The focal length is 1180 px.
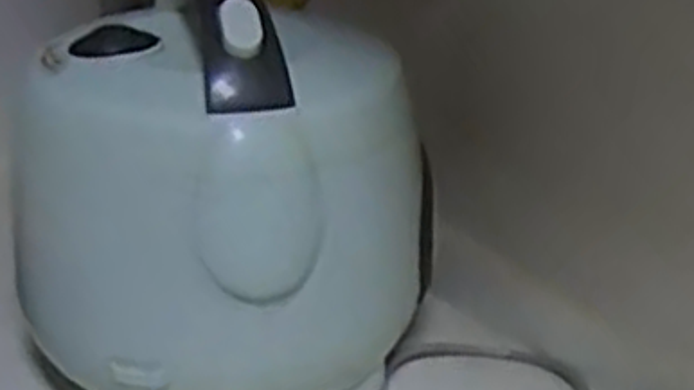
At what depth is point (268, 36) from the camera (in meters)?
0.648

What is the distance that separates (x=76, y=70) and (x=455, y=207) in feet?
1.340

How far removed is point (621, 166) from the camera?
41.90 inches

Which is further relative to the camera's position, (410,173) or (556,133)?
(556,133)

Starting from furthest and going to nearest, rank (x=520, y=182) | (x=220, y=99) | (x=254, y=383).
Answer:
(x=520, y=182) → (x=254, y=383) → (x=220, y=99)

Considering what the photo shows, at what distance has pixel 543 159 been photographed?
3.435 ft

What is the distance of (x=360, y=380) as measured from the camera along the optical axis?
75.1 cm

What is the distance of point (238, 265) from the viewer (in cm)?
67.1

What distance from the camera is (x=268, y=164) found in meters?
0.646

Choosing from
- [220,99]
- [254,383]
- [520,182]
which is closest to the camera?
[220,99]

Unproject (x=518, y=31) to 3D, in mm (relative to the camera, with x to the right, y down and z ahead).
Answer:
(145, -138, 996)

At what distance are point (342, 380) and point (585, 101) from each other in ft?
1.386

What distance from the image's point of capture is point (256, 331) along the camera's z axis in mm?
691

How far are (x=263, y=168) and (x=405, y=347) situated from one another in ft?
0.741

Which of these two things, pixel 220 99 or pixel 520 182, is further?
pixel 520 182

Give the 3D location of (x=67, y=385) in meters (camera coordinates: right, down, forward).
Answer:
(-0.173, 0.118, 0.736)

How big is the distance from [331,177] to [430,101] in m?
0.346

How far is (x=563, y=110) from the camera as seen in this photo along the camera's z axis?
1039mm

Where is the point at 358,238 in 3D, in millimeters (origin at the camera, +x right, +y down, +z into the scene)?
(7, 24, 666)

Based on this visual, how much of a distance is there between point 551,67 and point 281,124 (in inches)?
17.75

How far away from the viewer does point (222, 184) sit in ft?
2.147

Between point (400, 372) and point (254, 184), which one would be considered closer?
point (254, 184)

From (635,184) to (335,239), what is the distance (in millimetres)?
484
